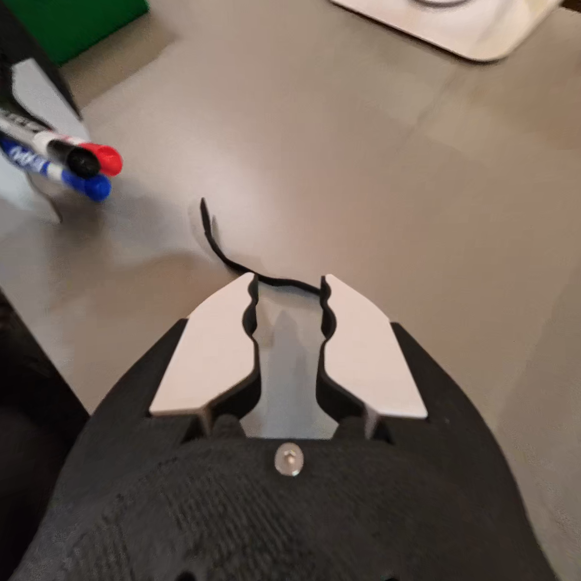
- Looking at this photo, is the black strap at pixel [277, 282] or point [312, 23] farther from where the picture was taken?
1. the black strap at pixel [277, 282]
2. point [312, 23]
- 2
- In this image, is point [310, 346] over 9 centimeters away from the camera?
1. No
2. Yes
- 2
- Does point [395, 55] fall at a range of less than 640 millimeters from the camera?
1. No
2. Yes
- 2
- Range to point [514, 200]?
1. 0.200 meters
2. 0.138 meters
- 1
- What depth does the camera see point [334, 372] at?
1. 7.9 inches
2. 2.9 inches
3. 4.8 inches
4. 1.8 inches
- 2
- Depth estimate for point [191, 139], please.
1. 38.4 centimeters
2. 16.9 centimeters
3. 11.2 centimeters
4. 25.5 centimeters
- 4
